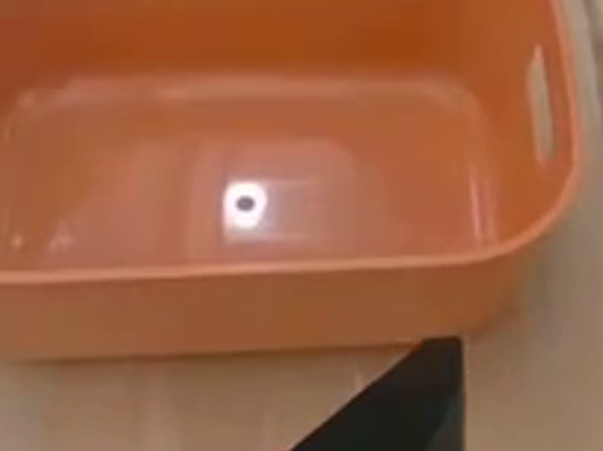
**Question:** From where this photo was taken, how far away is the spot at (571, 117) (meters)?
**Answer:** About 0.20 m.

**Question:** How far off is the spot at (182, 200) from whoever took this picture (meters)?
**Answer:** About 0.26 m.

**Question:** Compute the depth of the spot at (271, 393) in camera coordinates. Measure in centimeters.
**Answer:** About 24 cm.

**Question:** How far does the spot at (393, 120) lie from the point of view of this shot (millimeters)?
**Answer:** About 270 mm.

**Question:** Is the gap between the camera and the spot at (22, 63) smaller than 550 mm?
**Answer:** Yes.

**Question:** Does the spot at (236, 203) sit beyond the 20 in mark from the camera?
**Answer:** No.

